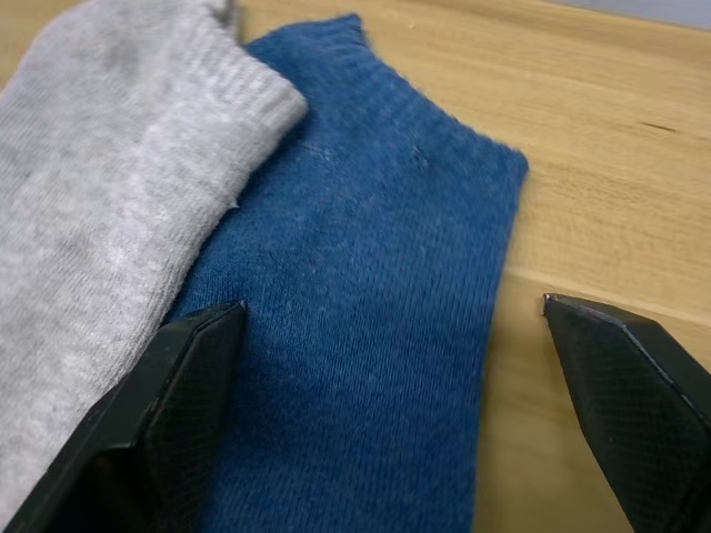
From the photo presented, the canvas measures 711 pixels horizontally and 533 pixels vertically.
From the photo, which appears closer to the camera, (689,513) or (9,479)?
(689,513)

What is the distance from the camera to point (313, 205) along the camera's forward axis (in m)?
0.110

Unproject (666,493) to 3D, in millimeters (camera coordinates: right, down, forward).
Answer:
(47, 35, 65)

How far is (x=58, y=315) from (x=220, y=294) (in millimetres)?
37

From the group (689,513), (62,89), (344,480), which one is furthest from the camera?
(62,89)

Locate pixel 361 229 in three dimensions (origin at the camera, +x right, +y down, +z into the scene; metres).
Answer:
(0.001, -0.009, 0.107)

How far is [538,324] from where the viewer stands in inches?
4.15

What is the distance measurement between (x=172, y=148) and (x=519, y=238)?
9.1 centimetres

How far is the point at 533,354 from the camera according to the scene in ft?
0.337

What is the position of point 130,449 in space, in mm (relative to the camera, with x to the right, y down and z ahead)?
(-31, 25, 58)

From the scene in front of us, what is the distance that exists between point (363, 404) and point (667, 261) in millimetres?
88

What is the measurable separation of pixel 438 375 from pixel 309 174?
60 millimetres

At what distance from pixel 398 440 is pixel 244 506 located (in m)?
0.033

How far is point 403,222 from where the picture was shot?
107mm

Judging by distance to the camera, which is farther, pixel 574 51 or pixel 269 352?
pixel 574 51

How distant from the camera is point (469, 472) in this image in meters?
0.089

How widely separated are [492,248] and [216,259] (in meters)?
0.067

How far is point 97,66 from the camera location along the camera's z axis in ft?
0.396

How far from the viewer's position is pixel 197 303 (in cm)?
9.9

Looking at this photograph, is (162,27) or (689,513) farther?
(162,27)

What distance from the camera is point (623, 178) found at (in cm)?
12.1

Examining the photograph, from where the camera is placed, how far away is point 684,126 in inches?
5.00

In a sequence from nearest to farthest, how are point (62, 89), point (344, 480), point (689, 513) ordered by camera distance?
point (689, 513)
point (344, 480)
point (62, 89)
